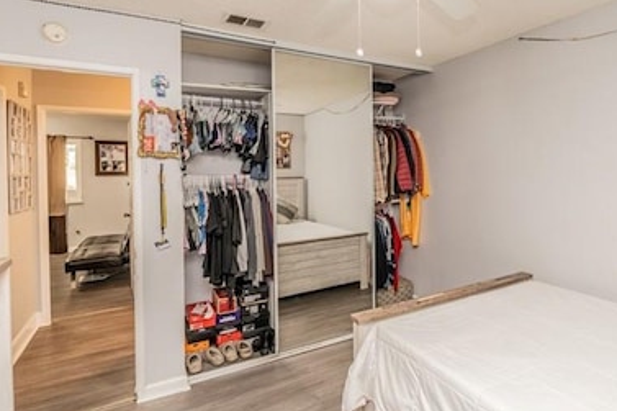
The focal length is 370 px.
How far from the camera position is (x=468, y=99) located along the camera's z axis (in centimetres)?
300

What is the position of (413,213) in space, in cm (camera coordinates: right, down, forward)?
(107, 6, 362)

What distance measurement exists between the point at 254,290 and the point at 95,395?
3.82 feet

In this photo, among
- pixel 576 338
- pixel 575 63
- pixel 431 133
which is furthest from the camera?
pixel 431 133

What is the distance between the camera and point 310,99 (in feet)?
9.90

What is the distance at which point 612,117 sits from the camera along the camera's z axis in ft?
6.61

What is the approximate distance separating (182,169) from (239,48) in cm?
104

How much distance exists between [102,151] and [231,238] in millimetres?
4836

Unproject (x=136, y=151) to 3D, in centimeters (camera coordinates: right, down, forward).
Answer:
(-105, -37, 247)

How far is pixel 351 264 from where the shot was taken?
11.2ft

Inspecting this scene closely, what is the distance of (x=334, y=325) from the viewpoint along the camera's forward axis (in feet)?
11.0

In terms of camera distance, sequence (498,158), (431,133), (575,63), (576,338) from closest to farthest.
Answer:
(576,338)
(575,63)
(498,158)
(431,133)

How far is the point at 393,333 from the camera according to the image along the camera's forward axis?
1808 millimetres

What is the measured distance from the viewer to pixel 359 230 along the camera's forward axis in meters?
3.36

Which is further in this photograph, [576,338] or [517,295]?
[517,295]

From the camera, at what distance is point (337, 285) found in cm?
341

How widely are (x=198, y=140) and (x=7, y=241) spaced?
1696 mm

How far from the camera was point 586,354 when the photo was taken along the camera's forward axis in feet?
5.03

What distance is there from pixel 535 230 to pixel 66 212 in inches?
267

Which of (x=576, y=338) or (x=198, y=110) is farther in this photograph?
(x=198, y=110)

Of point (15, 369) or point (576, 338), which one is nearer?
point (576, 338)

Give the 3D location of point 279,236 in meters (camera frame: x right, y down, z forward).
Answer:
(-0.20, 0.22, 3.05)

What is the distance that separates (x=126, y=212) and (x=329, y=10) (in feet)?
18.8
